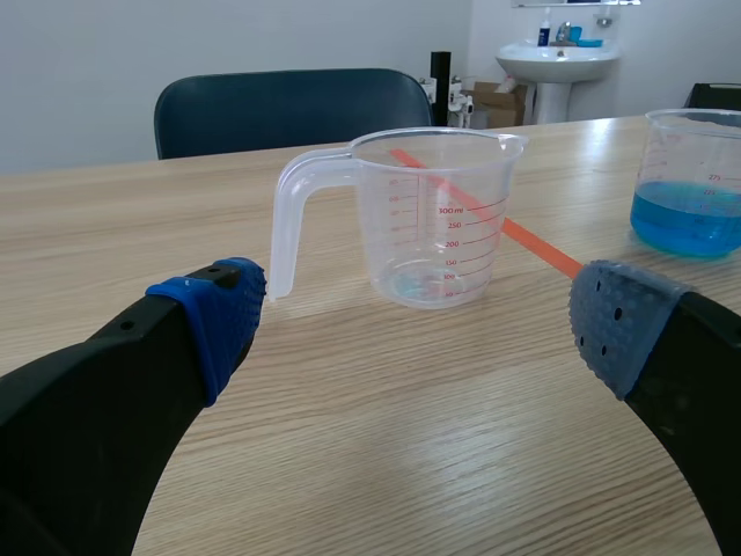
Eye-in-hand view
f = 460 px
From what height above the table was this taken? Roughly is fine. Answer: 15 cm.
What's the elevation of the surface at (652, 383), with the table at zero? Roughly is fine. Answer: 8 cm.
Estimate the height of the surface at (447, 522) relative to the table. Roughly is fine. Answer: 0 cm.
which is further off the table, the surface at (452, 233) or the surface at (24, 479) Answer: The surface at (24, 479).
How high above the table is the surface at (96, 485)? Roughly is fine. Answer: 9 cm.
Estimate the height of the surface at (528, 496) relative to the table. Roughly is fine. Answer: 0 cm.
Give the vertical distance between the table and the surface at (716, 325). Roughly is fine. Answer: 10 cm.
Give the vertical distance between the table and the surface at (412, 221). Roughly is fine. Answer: 6 cm.
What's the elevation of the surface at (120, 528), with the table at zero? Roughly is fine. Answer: 8 cm.
